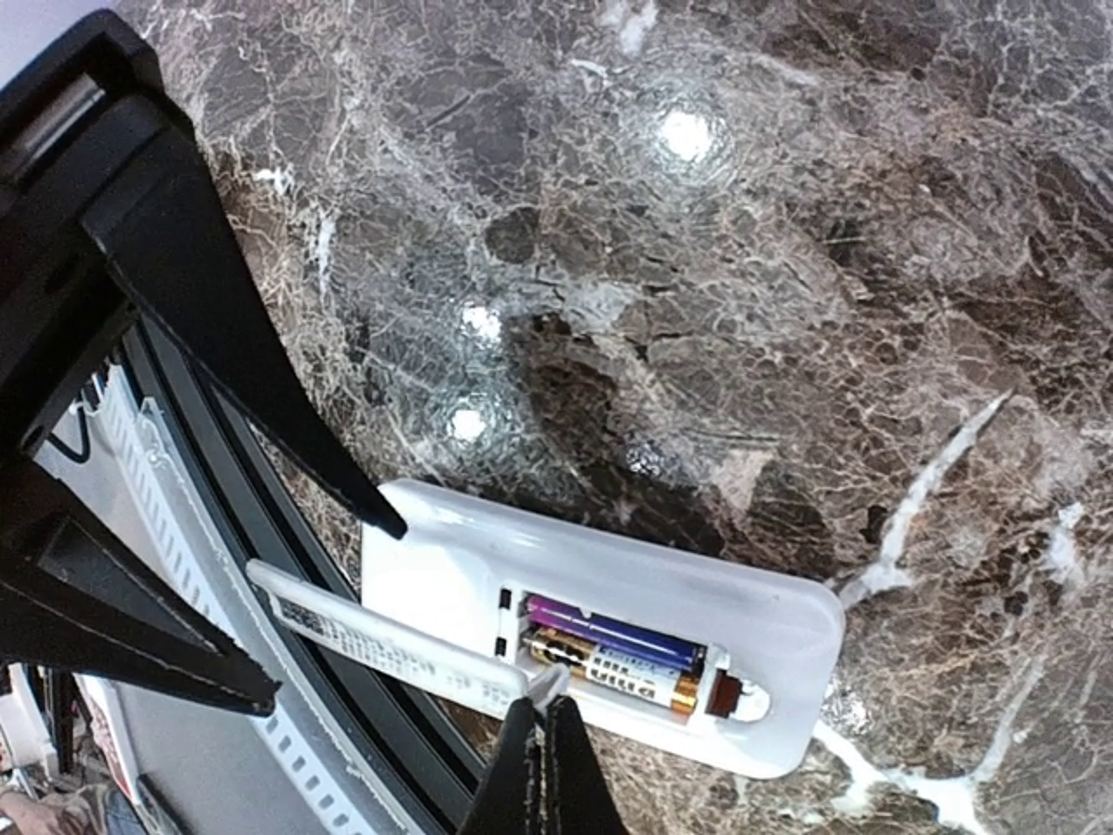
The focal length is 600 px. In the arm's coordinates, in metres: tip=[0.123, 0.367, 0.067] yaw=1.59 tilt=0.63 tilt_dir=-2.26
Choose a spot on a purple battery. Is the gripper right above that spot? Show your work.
Purple battery: pixel (647, 644)
Going straight down, the gripper lands at: (624, 642)
Offset right in the image ≈ 0.005 m
Offset up in the image ≈ 0.001 m
Image right, in the arm's axes = (cos(yaw), sin(yaw)) = (cos(1.59), sin(1.59)) = (-0.019, 1.000)
Image up, in the arm's axes = (-sin(yaw), cos(yaw)) = (-1.000, -0.019)
Move = offset right · image right + offset up · image up = 0.005 · (-0.019, 1.000) + 0.001 · (-1.000, -0.019) = (-0.001, 0.005) m
Target = tip + move = (0.123, 0.367) + (-0.001, 0.005) = (0.122, 0.372) m
Distance to move = √((-0.001)² + 0.005²) = 0.005 m
Lined up (within 0.02 m)? 0.005 < 0.02, so yes
